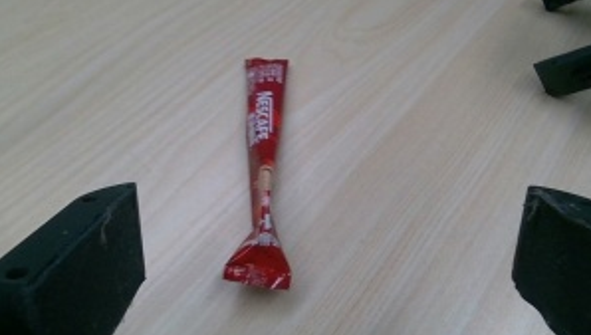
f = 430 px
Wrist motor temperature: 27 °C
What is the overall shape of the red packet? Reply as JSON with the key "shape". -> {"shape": "long and thin"}
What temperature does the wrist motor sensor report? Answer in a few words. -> 27 °C
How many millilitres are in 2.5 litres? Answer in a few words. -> 2500 millilitres
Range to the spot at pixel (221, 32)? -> Estimated at 28.8 centimetres.
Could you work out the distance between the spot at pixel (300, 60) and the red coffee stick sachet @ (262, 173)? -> It comes to 10.5 centimetres.
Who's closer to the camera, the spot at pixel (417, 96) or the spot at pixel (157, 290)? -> I'd say the spot at pixel (157, 290).
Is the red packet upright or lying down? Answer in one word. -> Lying
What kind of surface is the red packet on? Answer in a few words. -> A pale wood-grain surface
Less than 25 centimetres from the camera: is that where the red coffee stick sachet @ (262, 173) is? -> Yes
